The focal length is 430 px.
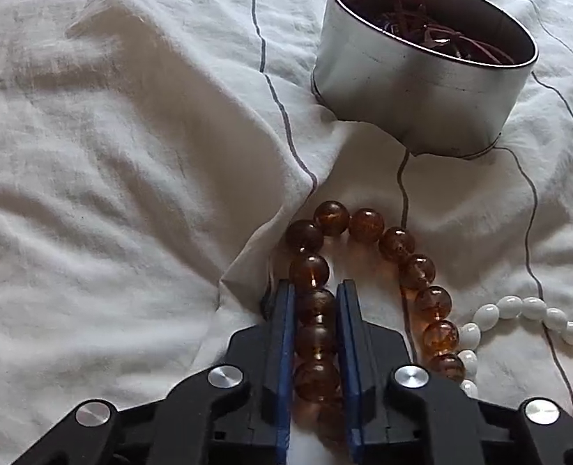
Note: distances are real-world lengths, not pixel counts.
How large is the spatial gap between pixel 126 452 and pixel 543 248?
15.5 centimetres

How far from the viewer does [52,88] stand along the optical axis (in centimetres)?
14.1

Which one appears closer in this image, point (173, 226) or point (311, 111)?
point (173, 226)

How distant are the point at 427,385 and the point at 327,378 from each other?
0.03 metres

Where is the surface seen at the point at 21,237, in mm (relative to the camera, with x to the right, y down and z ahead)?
(-78, 3, 109)

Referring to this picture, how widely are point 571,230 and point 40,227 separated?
195mm

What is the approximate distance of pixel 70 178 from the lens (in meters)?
0.12

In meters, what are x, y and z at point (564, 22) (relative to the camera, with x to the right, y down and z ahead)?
(0.225, -0.165, 0.263)

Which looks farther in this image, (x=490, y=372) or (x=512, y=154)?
(x=512, y=154)

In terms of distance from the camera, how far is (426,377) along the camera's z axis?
7.9cm

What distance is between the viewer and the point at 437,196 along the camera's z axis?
14.7 cm

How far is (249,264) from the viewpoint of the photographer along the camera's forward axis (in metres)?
0.12

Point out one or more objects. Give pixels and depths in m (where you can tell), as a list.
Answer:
- round metal tin (417, 95): 0.149 m
- amber bead bracelet (367, 223)
- white bead bracelet (521, 306)

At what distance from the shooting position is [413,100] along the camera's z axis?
0.15m

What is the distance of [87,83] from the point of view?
14.3 cm

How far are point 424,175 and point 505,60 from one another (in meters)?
0.08

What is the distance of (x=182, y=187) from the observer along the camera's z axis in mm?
127

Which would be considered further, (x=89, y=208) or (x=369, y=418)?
(x=89, y=208)
